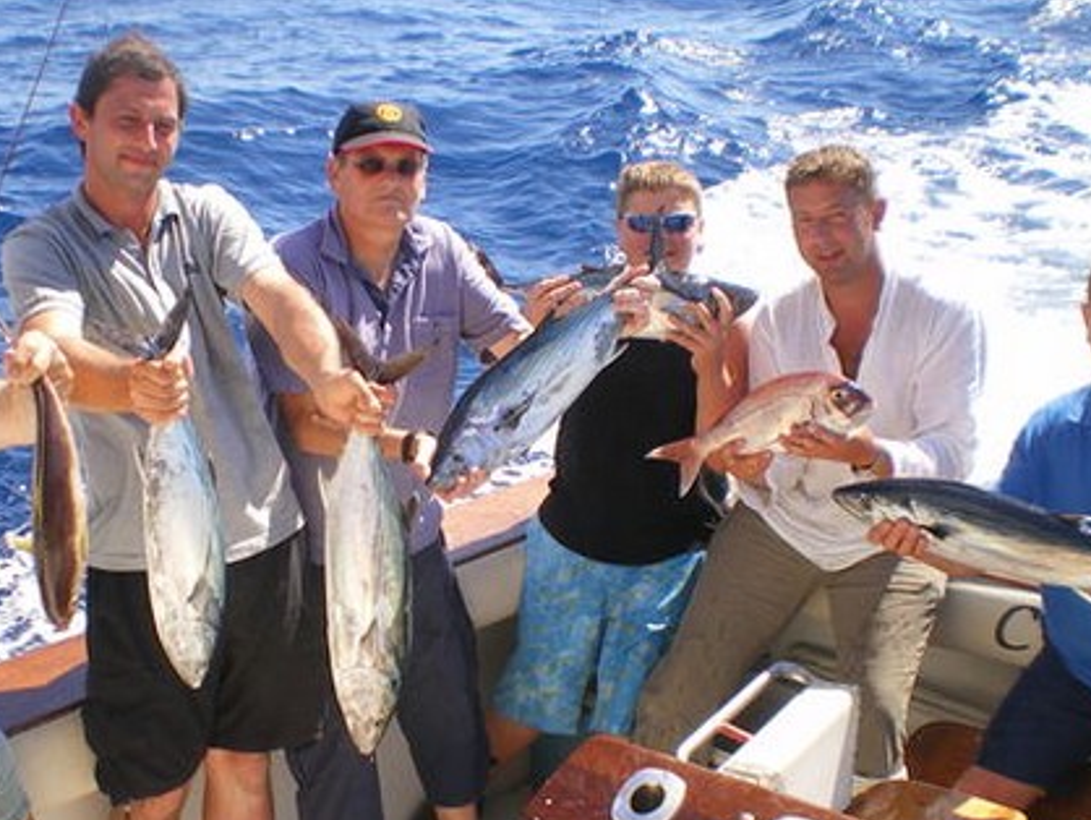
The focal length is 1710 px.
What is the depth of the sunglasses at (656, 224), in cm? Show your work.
Endpoints: (625, 223), (696, 219)
Actual size ≈ 12.9 cm
Apparent size = √((696 - 625)² + (223 - 219)²) = 71 px
Depth = focal length × actual size / apparent size = 1710 × 12.9 / 71 = 310.7 cm
